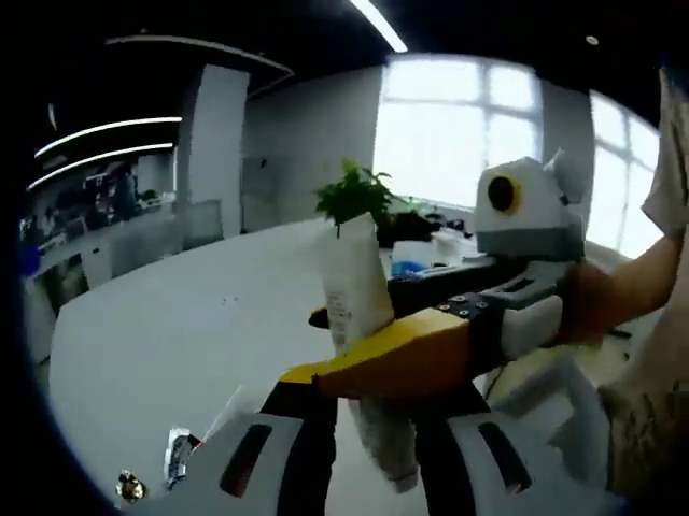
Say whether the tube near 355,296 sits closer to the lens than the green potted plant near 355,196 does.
yes

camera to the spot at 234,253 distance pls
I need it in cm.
around 83.1 cm

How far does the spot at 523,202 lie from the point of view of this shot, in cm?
around 10.9 cm

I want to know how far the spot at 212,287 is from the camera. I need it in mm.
around 561 mm

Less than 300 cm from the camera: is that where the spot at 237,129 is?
yes

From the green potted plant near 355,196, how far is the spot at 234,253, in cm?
around 56.3 cm

